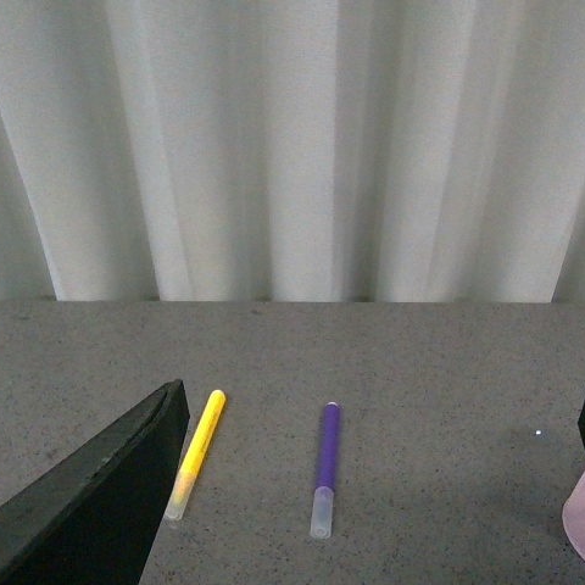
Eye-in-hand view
Where does the purple pen sit laterally compared with the fingertips?
A) right 126 millimeters B) left 126 millimeters
Answer:
B)
How far above or below the gripper's pointing line is the purple pen in the wrist camera image?
A) down 247 millimeters B) up 247 millimeters
Answer:
A)
How much approach distance remains between the fingertips and the purple pen?
A) 214 millimeters B) 117 millimeters
Answer:
A)
